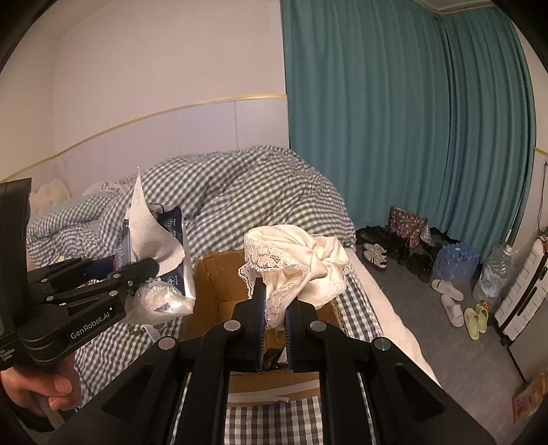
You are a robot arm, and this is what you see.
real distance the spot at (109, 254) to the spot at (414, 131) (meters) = 2.062
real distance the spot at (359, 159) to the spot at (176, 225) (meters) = 1.514
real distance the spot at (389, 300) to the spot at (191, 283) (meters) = 1.299
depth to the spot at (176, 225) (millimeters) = 214
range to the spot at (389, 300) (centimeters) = 112.6
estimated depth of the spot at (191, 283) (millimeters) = 176
